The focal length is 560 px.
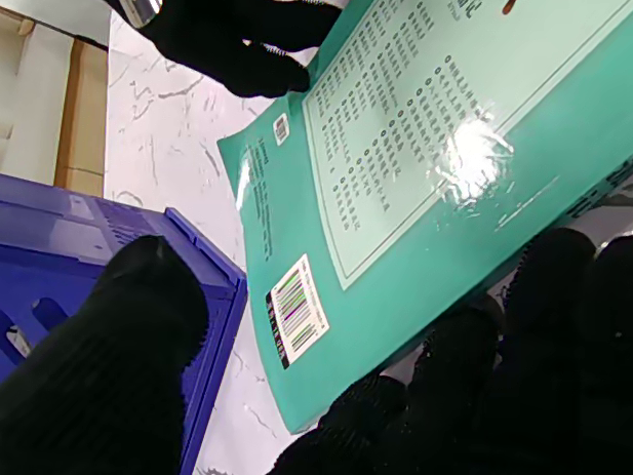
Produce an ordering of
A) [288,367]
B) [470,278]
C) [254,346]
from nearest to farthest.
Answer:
1. [470,278]
2. [288,367]
3. [254,346]

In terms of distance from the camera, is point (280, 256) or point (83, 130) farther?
point (83, 130)

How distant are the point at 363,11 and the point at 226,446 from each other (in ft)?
0.655

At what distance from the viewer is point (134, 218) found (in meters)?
0.366

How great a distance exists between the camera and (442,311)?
0.146 meters

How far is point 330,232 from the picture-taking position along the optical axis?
20.2 cm

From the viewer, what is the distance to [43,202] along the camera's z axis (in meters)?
0.325

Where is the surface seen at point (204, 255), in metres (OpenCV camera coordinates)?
(-0.061, 0.011, 0.316)

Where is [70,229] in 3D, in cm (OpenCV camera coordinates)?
(-12.0, -0.4, 28.9)

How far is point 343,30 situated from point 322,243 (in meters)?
0.089

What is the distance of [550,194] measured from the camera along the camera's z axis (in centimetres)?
12.9

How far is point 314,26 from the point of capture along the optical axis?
0.786 ft

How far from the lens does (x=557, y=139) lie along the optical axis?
0.132 meters

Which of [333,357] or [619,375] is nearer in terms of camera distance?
[619,375]

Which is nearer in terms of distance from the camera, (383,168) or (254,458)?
(383,168)

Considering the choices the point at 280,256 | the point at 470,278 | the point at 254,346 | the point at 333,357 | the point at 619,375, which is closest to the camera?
the point at 619,375

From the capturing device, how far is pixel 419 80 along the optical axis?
0.593 feet

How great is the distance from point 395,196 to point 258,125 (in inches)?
4.64

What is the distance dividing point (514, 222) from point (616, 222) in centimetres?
2.3

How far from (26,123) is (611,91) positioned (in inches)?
39.38

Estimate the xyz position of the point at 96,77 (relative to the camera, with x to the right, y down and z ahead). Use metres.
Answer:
(-0.397, -0.291, 1.075)

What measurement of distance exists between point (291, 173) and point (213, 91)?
7.06 inches

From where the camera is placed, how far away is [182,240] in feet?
1.105
